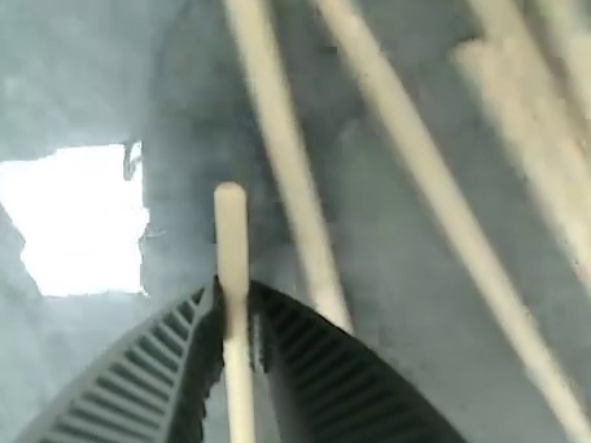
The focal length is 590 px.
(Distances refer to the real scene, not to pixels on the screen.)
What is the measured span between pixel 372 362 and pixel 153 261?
57 millimetres

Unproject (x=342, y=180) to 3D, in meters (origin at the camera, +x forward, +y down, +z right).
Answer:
(0.119, -0.008, 0.010)

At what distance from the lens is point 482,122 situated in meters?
0.111

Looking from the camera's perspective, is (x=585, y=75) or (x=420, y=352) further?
(x=420, y=352)

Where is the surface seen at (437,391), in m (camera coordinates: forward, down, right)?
(0.156, 0.044, 0.036)

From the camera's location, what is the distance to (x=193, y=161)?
11.8 centimetres

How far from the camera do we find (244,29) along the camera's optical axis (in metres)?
0.101

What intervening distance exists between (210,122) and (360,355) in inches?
2.03

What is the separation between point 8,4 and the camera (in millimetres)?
97

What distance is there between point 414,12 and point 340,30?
0.49 inches

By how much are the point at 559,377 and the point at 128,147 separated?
11.9 cm

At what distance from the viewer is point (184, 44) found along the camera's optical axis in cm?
10.3

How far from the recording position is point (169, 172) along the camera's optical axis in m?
0.120

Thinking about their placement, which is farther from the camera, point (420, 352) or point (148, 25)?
point (420, 352)

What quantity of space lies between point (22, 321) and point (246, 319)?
0.059 meters

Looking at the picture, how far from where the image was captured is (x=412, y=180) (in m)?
0.119

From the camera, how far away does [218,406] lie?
5.86 inches

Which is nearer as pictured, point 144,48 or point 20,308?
point 144,48

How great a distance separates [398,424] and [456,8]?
67mm

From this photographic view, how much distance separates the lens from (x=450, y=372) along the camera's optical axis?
0.152 metres

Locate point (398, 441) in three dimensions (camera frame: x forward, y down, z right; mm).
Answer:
(86, 31, 15)
